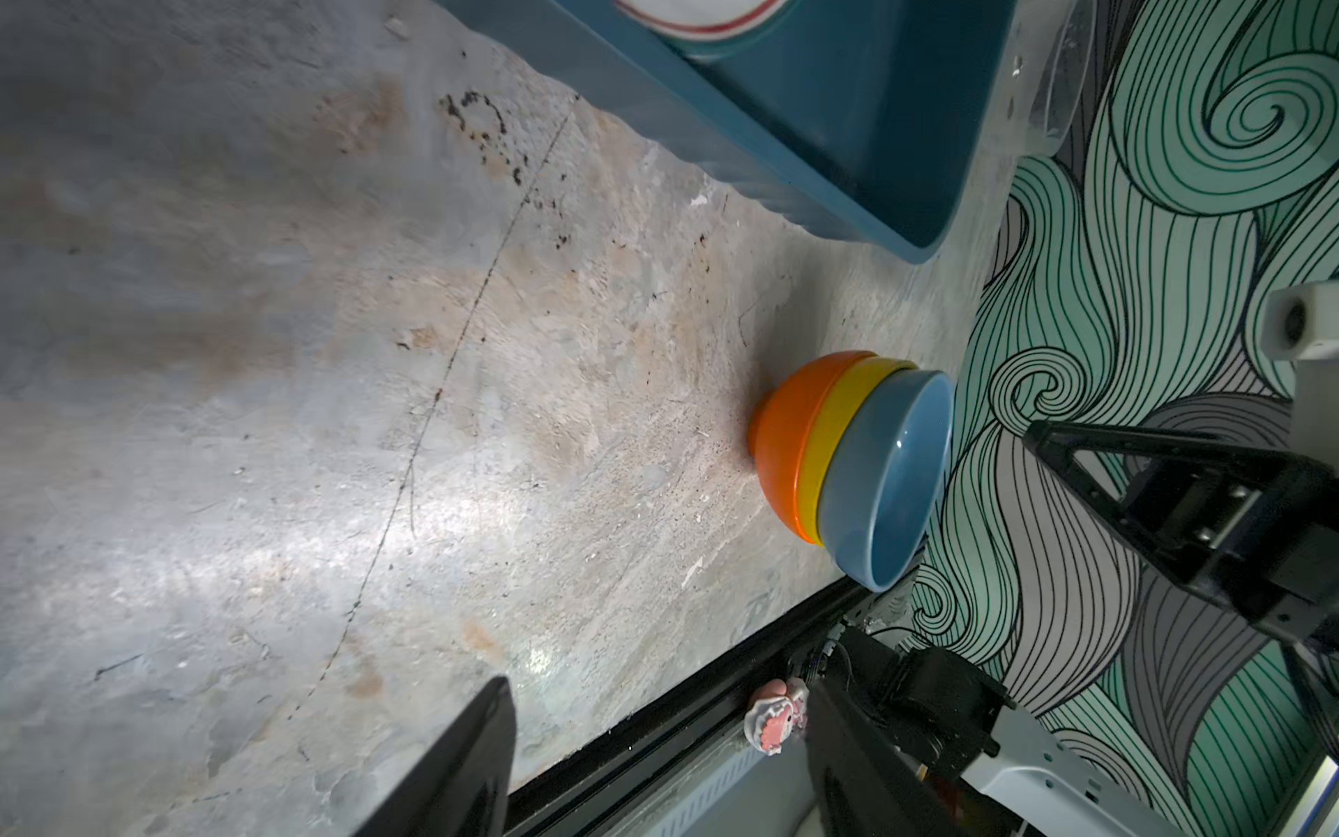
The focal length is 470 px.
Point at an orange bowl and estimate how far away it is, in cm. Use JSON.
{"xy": [783, 420], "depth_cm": 26.4}
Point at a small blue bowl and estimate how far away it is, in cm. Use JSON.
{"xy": [904, 411], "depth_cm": 22.5}
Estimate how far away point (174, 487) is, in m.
0.12
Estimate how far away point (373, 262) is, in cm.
14.3
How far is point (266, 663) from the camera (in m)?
0.15
